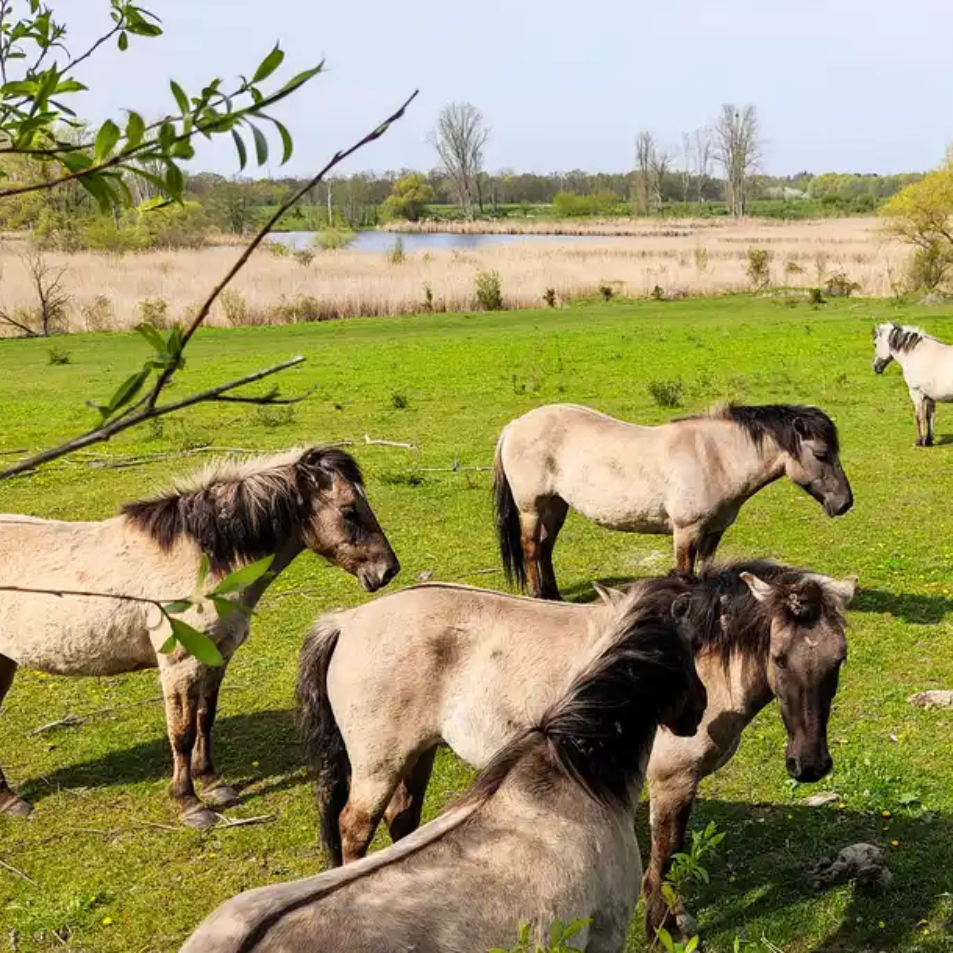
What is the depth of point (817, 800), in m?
5.95
